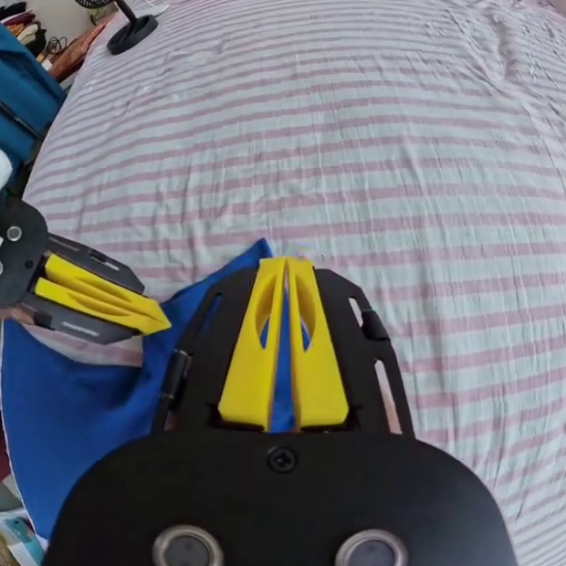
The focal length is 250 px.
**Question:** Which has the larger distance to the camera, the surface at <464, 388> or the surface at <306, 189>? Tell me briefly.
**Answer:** That would be the surface at <306, 189>.

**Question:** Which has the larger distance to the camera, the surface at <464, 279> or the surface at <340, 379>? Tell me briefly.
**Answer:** That would be the surface at <464, 279>.

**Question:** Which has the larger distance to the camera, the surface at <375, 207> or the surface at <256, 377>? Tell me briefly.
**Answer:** That would be the surface at <375, 207>.

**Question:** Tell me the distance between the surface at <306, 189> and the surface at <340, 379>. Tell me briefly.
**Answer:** Around 21.5cm.

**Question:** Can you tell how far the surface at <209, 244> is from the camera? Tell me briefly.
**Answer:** 25.7cm.

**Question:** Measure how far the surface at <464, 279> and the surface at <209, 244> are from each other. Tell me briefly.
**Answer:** My estimate is 25.2cm.

